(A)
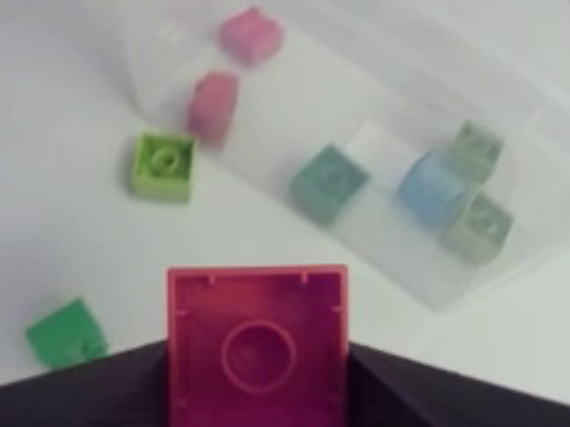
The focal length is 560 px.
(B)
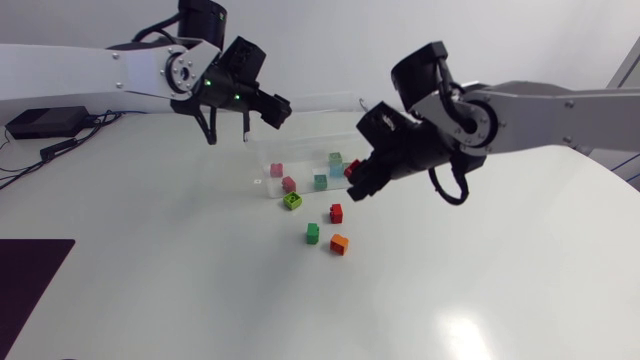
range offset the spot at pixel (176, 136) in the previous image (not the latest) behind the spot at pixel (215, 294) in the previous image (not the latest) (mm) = 204
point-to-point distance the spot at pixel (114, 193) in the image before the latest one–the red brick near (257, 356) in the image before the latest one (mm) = 229
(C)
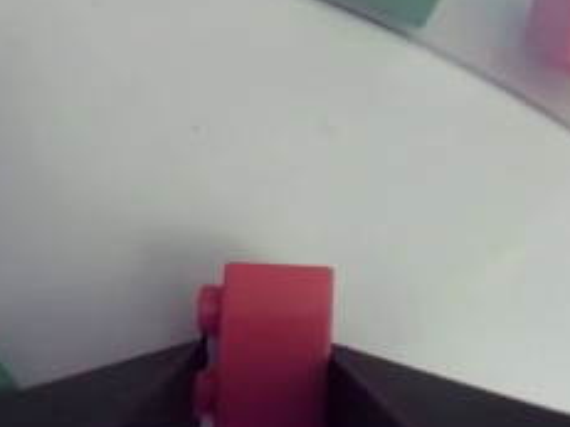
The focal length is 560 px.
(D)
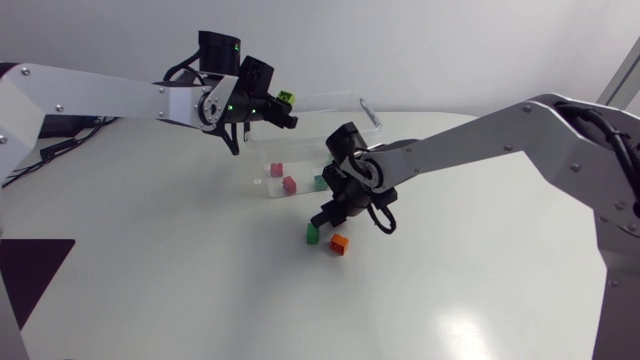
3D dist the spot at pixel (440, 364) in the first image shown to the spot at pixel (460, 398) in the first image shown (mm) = 235
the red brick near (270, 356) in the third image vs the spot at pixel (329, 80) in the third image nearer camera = red brick near (270, 356) in the third image
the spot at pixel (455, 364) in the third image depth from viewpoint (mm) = 127
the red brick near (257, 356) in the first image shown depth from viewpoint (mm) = 97
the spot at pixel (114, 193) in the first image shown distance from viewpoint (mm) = 304
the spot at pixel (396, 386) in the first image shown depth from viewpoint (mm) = 72
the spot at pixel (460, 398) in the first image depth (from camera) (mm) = 66
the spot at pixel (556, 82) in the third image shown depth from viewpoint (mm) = 134
